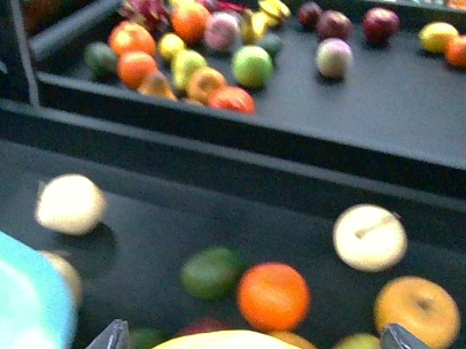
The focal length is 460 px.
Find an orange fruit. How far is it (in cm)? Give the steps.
Position in the image: (274, 297)
Opposite edges: (238, 296), (309, 296)
Size in the image = 309 - 238 = 71 px
Actual size ≈ 8.1 cm
Distance from the camera = focal length · actual size / size in the image = 460 · 8.1 / 71 = 52.5 cm
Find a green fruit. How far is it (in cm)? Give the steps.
Position in the image: (212, 271)
Opposite edges: (197, 297), (225, 247)
Size in the image = √((225 - 197)² + (297 - 247)²) = 57 px
Actual size ≈ 7.3 cm
Distance from the camera = focal length · actual size / size in the image = 460 · 7.3 / 57 = 58.9 cm
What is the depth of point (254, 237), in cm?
66.4
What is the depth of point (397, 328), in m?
0.09
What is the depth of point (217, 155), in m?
0.70
